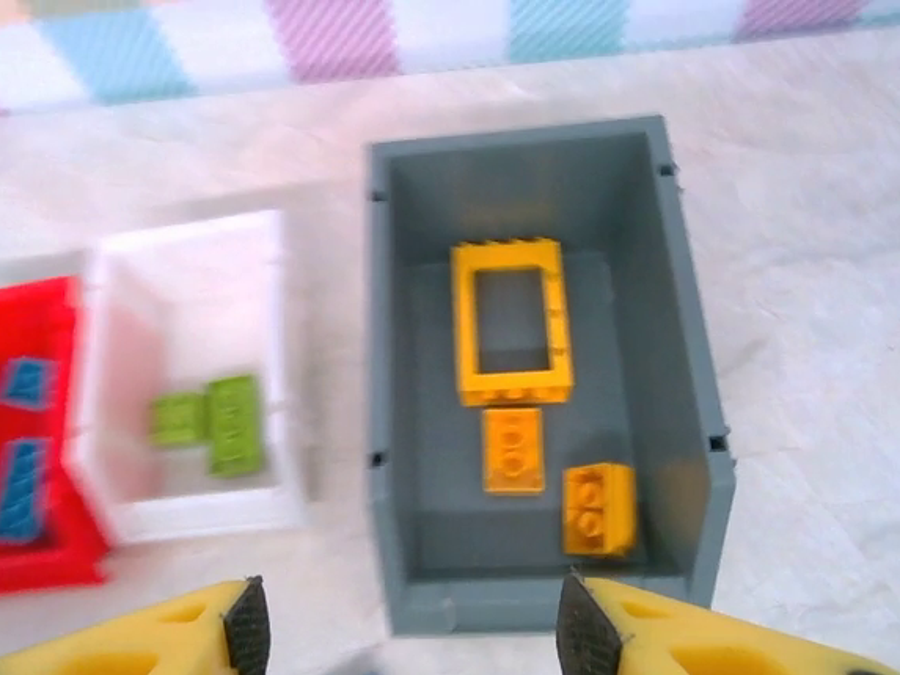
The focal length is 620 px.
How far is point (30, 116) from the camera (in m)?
0.531
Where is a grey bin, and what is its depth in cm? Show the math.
Pixel: (388, 393)
Edges: (370, 396), (711, 362)
Apparent size = sqrt((711 - 370)**2 + (396 - 362)**2) = 343 px
Actual size ~ 14.9 cm
Depth = focal length * actual size / apparent size = 620 * 14.9 / 343 = 26.9 cm
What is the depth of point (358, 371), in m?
0.410
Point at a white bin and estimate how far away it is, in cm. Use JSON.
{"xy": [190, 510], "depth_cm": 34.9}
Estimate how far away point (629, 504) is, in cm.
33.0
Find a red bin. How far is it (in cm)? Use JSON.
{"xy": [2, 573], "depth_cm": 35.0}
